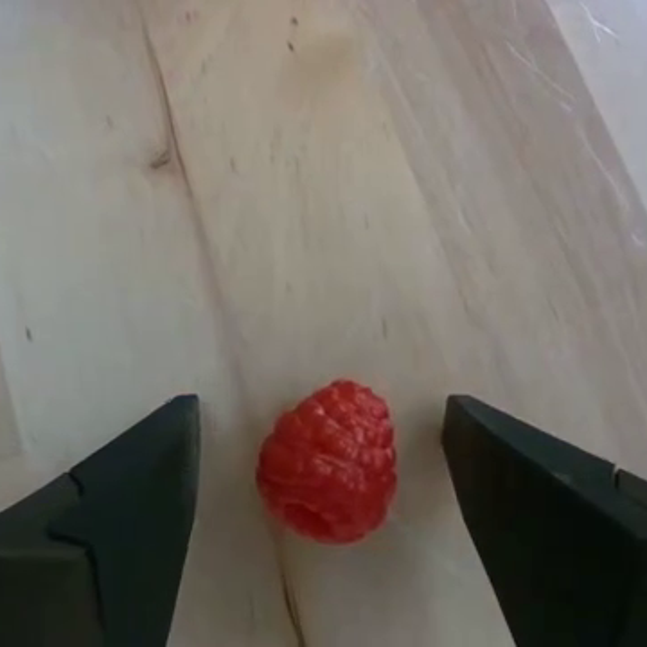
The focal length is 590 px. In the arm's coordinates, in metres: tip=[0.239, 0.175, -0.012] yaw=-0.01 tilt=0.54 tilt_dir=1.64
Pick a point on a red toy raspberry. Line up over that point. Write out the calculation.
Red toy raspberry: at (326, 460)
Going straight down, the gripper lands at: (337, 422)
Error right in the picture ~ -0.003 m
Error up in the picture ~ -0.006 m
Picture right, in the arm's axes = (cos(yaw), sin(yaw)) = (cos(-0.01), sin(-0.01)) = (1.000, -0.010)
Picture up, in the arm's axes = (-sin(yaw), cos(yaw)) = (0.010, 1.000)
Move = error right * picture right + error up * picture up = -0.003 * (1.000, -0.010) + (-0.006) * (0.010, 1.000) = (-0.003, -0.006) m
Target = tip + move = (0.239, 0.175) + (-0.003, -0.006) = (0.236, 0.169) m
Distance to move = sqrt((-0.003)**2 + (-0.006)**2) = 0.007 m
Lined up to begin with (within 0.02 m)? 0.007 < 0.02, so yes
